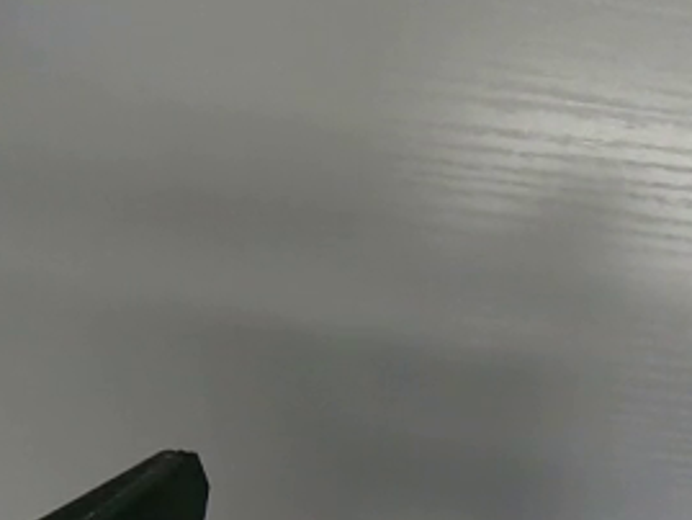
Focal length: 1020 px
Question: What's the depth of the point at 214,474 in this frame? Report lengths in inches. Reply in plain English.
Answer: The camera is 11.5 inches from the point at 214,474.

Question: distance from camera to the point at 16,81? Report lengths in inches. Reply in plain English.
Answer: Depth: 11.7 inches.

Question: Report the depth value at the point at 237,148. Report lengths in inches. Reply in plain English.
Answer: Somewhere near 11.2 inches.

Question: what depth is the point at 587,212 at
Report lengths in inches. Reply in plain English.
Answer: 10.4 inches from the camera.

